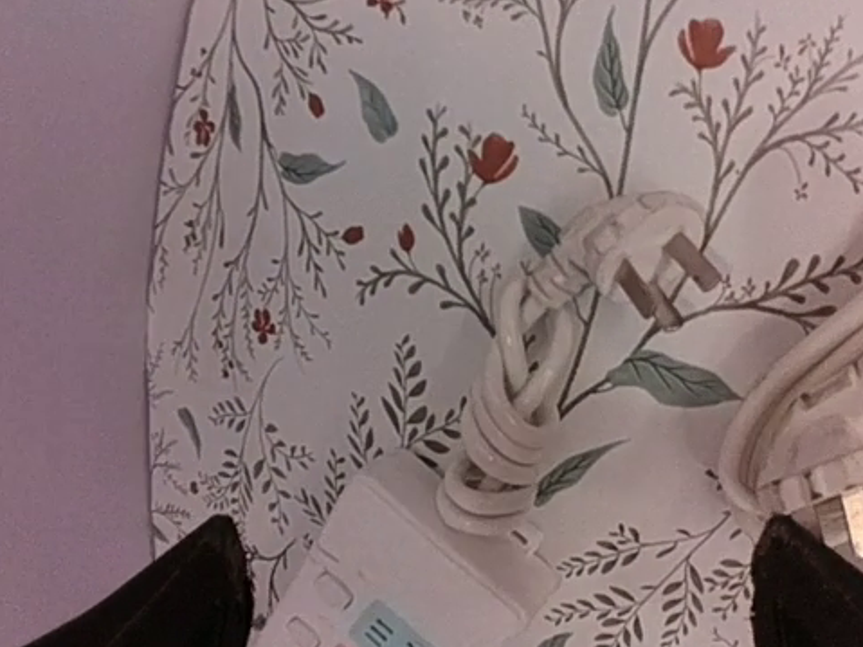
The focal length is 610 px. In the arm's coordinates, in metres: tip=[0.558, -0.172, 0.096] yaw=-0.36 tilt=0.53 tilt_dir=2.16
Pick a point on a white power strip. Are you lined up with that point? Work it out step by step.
White power strip: at (372, 613)
Going straight down, the gripper lands at: (638, 379)
Error right in the picture ≈ -0.082 m
Error up in the picture ≈ -0.099 m
Picture right, in the arm's axes = (cos(yaw), sin(yaw)) = (cos(-0.36), sin(-0.36)) = (0.936, -0.352)
Picture up, in the arm's axes = (-sin(yaw), cos(yaw)) = (0.352, 0.936)
Move = error right × picture right + error up × picture up = -0.082 × (0.936, -0.352) + (-0.099) × (0.352, 0.936) = (-0.112, -0.064) m
New position = tip + move = (0.558, -0.172) + (-0.112, -0.064) = (0.446, -0.236) m
Length of the move = √((-0.112)² + (-0.064)²) = 0.129 m
Lined up (within 0.02 m)? 0.129 ≥ 0.02, so no
